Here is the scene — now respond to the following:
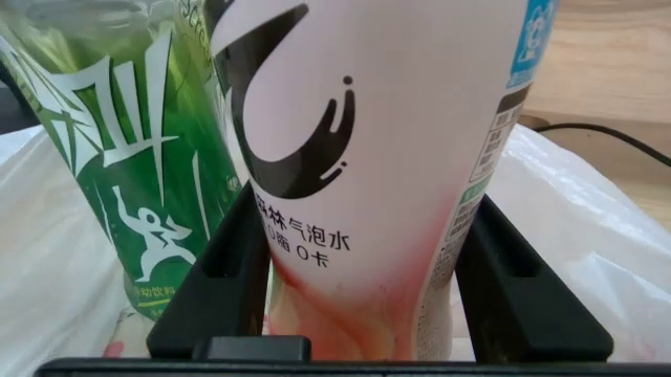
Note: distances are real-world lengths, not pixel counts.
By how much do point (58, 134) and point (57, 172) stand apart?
0.073 meters

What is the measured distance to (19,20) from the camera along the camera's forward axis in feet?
0.262

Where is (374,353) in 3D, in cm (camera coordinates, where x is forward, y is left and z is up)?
(9.2, -1.2, -4.4)

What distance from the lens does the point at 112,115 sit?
0.316 feet

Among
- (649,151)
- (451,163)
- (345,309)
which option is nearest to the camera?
(451,163)

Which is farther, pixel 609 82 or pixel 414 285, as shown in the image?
pixel 609 82

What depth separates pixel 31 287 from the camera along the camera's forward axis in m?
0.158

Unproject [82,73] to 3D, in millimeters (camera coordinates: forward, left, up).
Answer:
(88, 64, 30)

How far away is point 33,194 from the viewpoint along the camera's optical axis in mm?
157

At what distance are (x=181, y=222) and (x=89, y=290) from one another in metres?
0.093

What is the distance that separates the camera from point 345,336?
90 millimetres

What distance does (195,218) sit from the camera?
125 mm

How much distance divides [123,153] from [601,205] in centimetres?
16.9

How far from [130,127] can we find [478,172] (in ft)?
0.310

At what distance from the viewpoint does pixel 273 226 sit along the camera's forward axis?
0.081 metres

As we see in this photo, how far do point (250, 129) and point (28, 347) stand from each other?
16.5 cm

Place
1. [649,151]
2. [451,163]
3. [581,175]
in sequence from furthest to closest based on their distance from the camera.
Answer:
1. [649,151]
2. [581,175]
3. [451,163]

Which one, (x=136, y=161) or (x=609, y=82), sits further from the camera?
(x=609, y=82)

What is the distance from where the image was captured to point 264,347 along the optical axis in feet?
0.203

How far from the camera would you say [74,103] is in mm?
93

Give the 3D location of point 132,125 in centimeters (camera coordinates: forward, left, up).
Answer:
(10.0, 5.8, 1.9)

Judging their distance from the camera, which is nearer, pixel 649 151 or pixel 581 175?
pixel 581 175

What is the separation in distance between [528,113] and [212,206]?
333 millimetres
